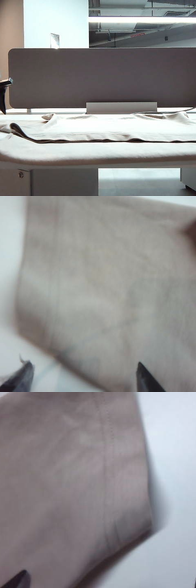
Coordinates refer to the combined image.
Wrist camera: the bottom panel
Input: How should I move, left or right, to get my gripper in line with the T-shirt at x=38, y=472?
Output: Left, I think.
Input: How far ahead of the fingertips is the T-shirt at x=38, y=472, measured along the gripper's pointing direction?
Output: Looks like 93 mm.
